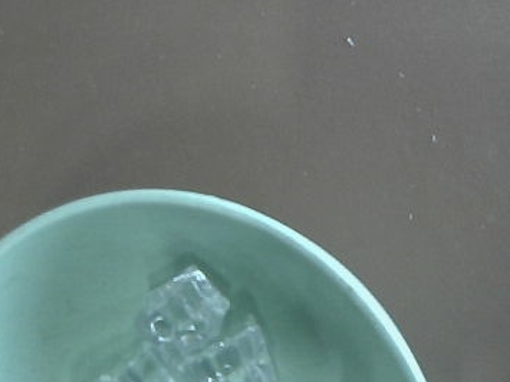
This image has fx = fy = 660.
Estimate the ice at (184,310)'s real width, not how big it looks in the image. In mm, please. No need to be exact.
About 23 mm.

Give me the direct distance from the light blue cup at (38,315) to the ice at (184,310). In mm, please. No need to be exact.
About 41 mm.

